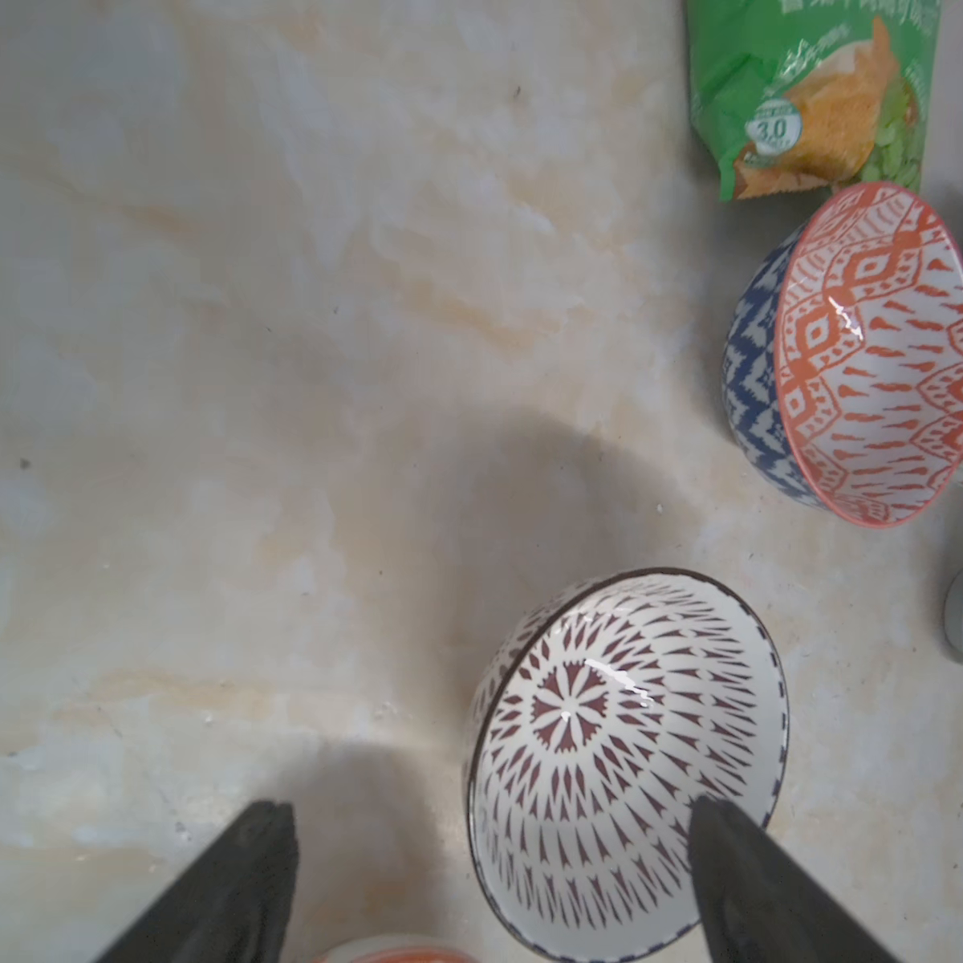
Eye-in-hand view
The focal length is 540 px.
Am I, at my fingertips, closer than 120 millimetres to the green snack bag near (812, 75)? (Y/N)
N
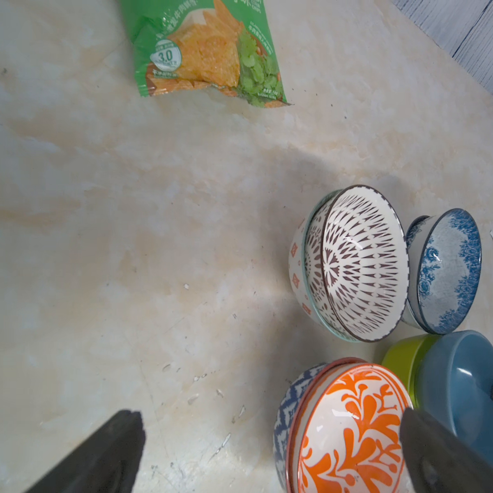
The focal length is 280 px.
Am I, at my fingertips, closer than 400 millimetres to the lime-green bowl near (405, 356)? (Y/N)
Y
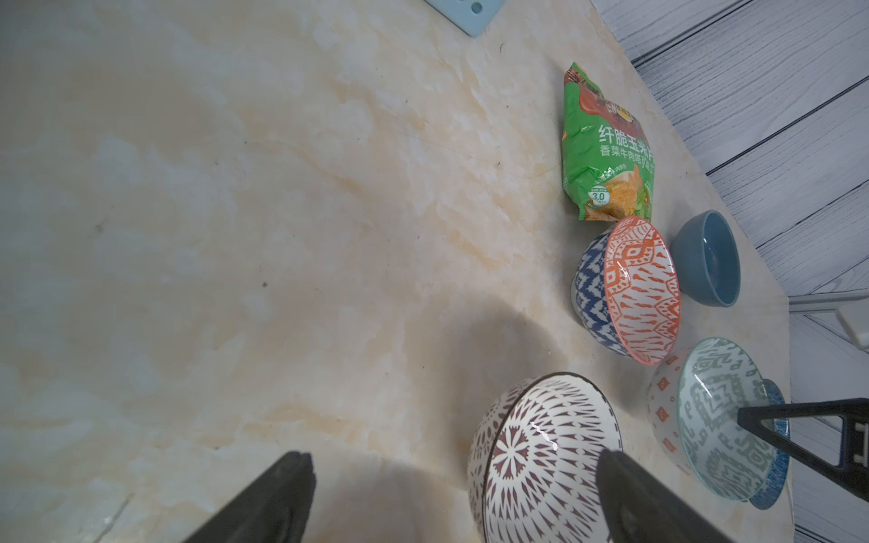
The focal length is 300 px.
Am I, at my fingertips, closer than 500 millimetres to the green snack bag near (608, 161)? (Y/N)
Y
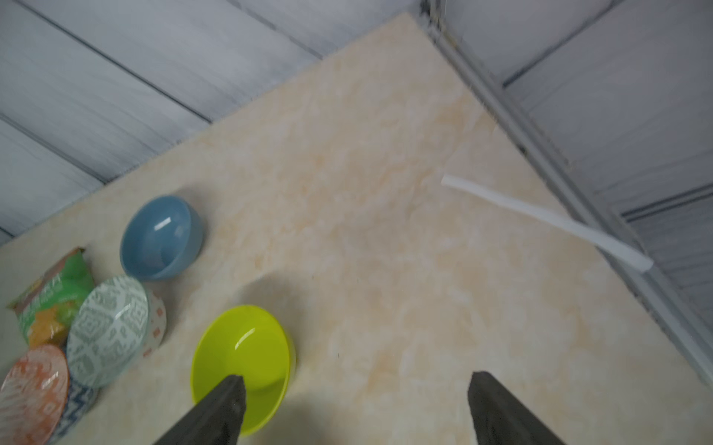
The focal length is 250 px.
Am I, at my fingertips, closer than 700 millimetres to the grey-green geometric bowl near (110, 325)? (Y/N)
Y
